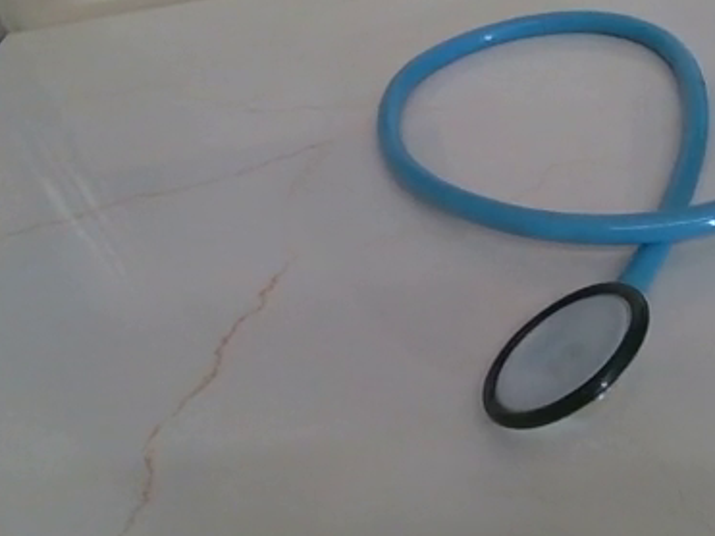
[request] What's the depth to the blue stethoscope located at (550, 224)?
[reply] Estimated at 215 millimetres.
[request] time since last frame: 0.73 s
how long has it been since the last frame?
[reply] It has been 0.73 s since the last frame.
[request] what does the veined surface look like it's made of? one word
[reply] Marble
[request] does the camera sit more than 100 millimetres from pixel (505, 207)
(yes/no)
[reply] Yes
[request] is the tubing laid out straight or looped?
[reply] Looped, crossing over itself
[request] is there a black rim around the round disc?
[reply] Yes, a black rim.
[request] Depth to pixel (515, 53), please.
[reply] 305 millimetres, roughly.
